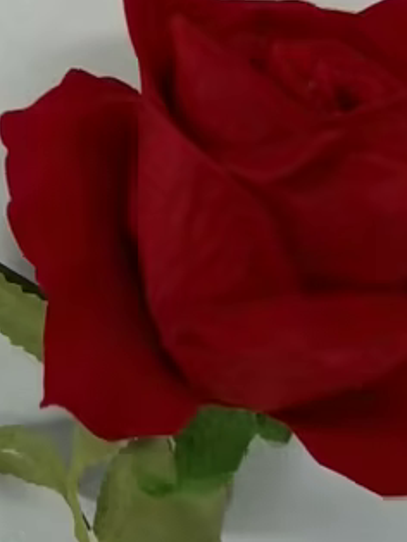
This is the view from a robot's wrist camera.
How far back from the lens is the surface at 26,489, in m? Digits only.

0.185

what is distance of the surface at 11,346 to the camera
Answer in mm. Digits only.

167

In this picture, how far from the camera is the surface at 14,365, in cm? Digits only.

16.9

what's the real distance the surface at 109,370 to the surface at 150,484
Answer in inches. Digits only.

2.4

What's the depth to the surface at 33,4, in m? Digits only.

0.132

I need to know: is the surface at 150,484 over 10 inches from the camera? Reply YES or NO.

NO.

